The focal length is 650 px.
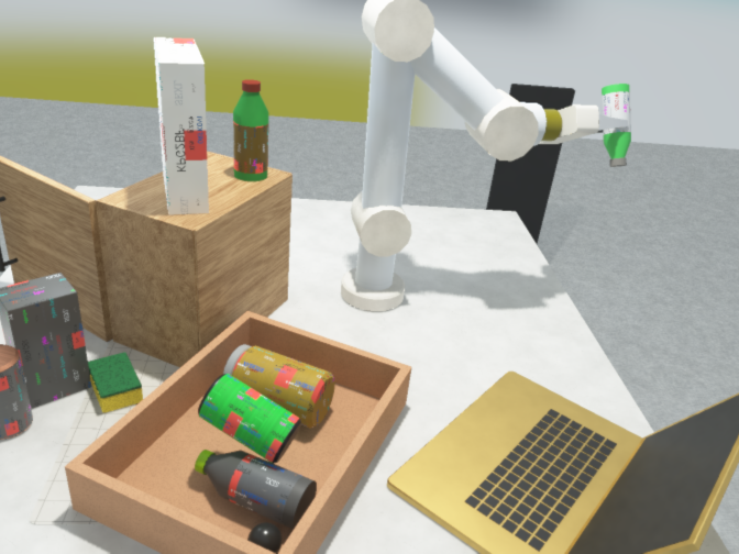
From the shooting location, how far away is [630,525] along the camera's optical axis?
29.42 inches

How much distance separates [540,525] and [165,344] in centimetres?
63.4

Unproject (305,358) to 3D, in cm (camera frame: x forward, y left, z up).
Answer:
(107.4, 10.7, -13.6)

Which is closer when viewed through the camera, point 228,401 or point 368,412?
point 228,401

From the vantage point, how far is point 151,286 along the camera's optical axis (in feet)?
3.324

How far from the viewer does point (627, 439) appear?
1.007 m

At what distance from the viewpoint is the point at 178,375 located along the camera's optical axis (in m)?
0.938

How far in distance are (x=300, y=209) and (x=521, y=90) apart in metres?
1.309

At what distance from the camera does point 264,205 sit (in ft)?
3.572

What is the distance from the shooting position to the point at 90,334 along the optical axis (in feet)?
3.692

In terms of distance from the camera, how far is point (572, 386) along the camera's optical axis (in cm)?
112.8

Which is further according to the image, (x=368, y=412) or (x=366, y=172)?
(x=366, y=172)

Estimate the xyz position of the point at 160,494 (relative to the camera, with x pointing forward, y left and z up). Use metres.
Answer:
(0.841, 0.273, -0.283)

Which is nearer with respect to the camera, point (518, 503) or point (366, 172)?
point (518, 503)

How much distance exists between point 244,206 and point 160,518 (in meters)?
0.489

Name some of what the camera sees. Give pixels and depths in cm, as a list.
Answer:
- laptop [576,474]: 93.1 cm
- bottle [617,110]: 121.6 cm
- box [45,336]: 91.9 cm

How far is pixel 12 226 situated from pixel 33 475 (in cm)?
49.3

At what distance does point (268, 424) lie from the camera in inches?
31.95
